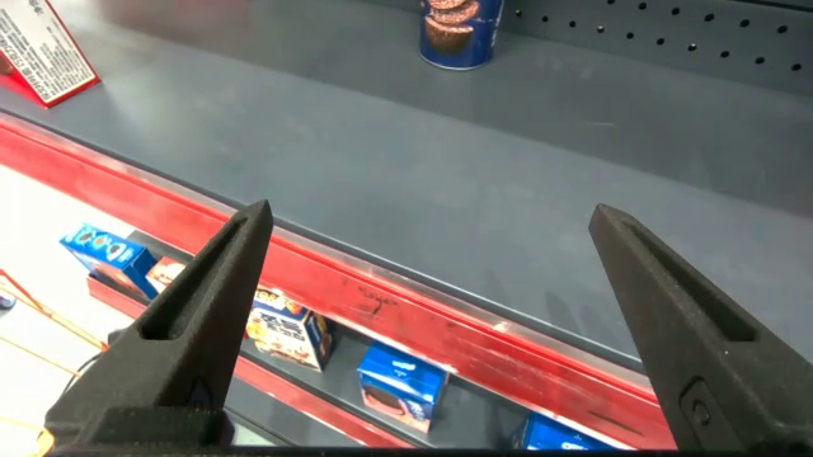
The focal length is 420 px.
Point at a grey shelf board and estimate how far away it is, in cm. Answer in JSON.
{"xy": [272, 99], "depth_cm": 36.3}
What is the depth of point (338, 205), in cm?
28.9
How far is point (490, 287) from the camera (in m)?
0.254
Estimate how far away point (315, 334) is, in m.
0.545
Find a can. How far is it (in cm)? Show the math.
Location: (459, 20)
Endpoints: (421, 34), (496, 34)
Apparent span = 496 − 421 = 75 px
Actual span ≈ 6.8 cm
Distance = focal length × actual span / apparent span = 420 × 6.8 / 75 = 38.1 cm
